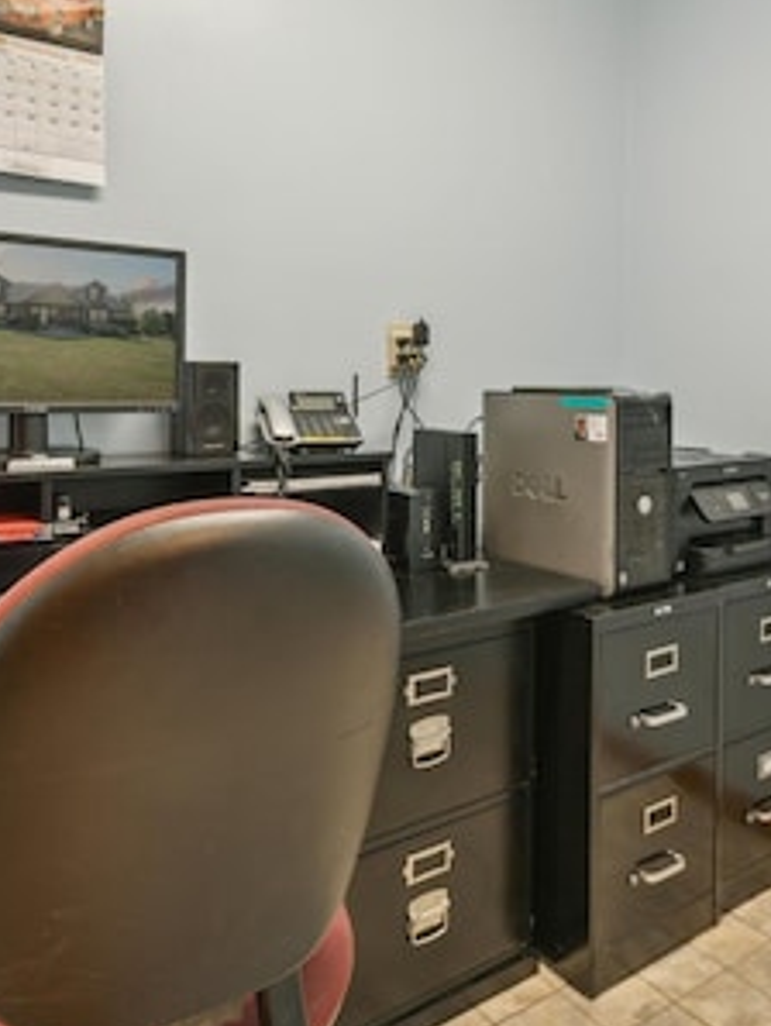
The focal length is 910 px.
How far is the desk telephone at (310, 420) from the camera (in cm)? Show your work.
Edge pixels: (256, 422), (358, 420)
Real span across the view ≈ 23.8 cm
Apparent span = √((358 - 256)² + (422 - 420)²) = 102 px
Depth = focal length · real span / apparent span = 910 · 23.8 / 102 = 212.3 cm
